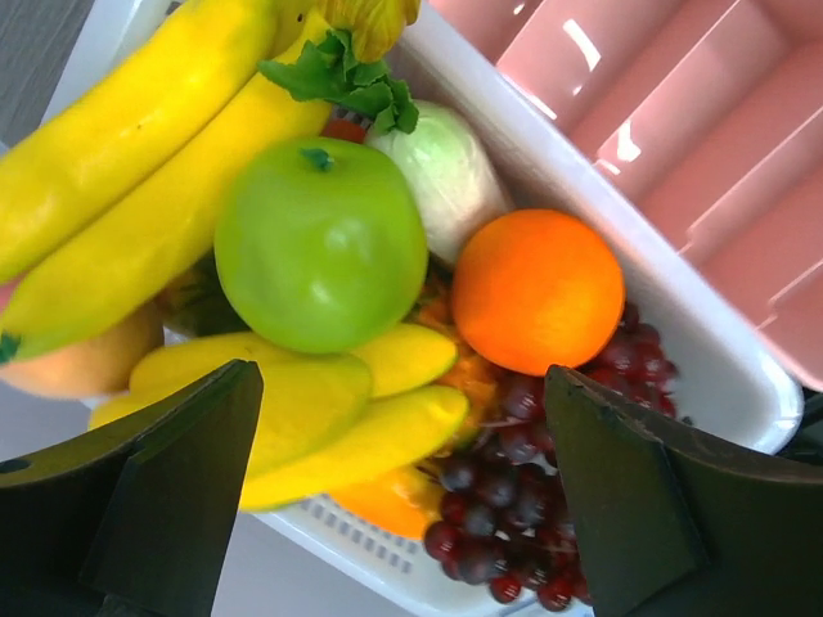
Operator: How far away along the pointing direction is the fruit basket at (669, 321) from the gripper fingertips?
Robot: 72 millimeters along the approach axis.
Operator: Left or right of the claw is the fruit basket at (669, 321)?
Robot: Confirmed: right.
